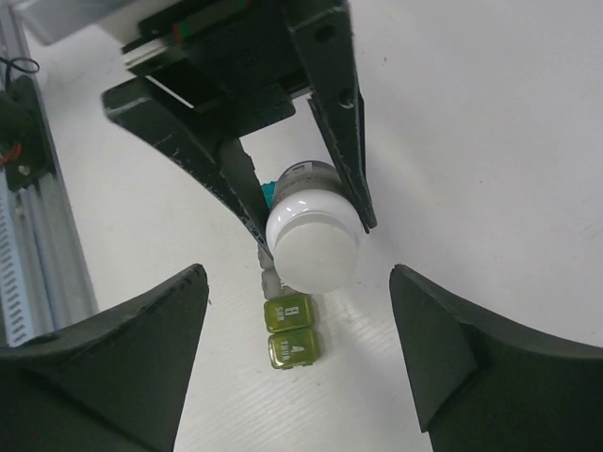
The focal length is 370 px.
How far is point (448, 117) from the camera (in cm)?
35.3
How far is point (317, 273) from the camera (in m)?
0.170
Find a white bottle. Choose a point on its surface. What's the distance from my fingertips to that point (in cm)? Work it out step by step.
Where the fingertips would meet: at (299, 272), depth: about 14.9 cm
White bottle: at (315, 231), depth: about 16.2 cm
Forward = object depth - fingertip depth = 16.2 - 14.9 = 1.3 cm
Right of the fingertips: about 0.7 cm
Down from the fingertips: about -1.7 cm
Distance = sqrt(forward^2 + right^2 + down^2) = sqrt(1.3^2 + 0.7^2 + (-1.7)^2) = 2.3 cm
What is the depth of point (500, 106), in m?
0.342
